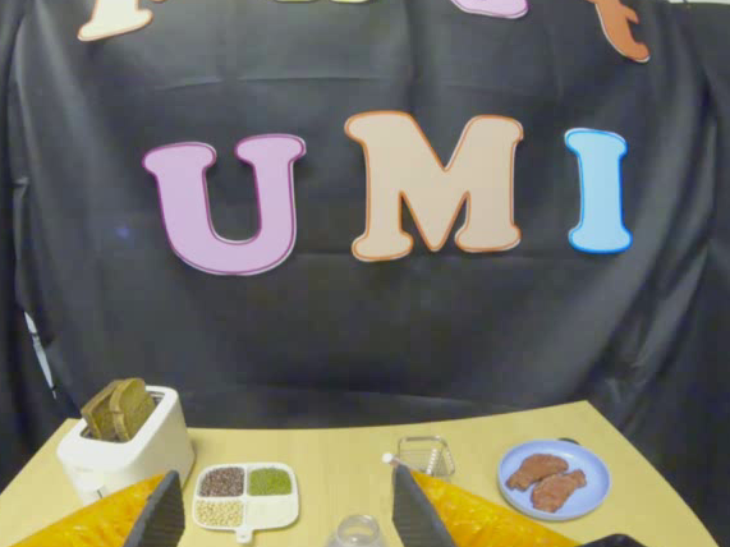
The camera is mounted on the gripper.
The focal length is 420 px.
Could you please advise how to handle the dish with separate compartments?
Keep it level to avoid spills
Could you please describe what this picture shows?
A gripper with orange fingers faces a light wooden table holding a toaster with bread, a sectioned dish of beans or grains, a wire basket and a plate of brown meat-like pieces, with colourful letters on a black cloth behind.
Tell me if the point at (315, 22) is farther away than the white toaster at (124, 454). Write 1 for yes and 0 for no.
1
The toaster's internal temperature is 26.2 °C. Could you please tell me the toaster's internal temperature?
26.2 °C
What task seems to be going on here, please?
Possibly a food-preparation task
